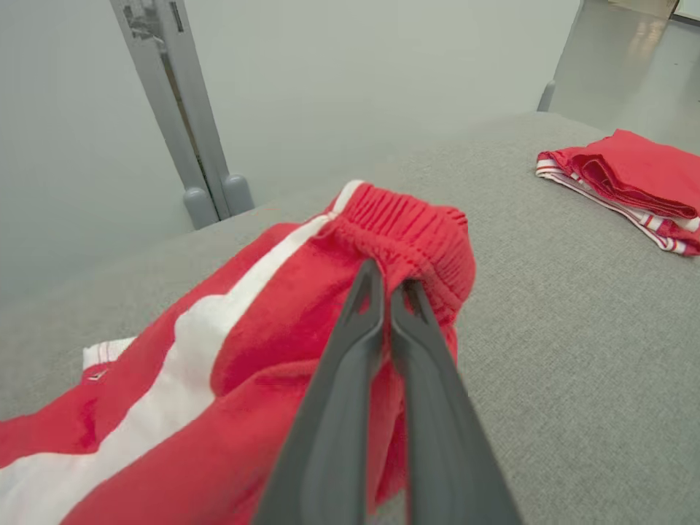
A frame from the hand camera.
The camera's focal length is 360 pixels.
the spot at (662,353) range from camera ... 9.7 inches
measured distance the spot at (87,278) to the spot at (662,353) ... 18.3 inches
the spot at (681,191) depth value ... 13.4 inches
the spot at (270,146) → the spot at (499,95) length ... 25.1 inches
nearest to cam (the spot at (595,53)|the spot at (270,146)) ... the spot at (270,146)
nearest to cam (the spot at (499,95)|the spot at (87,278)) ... the spot at (87,278)
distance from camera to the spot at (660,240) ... 12.6 inches
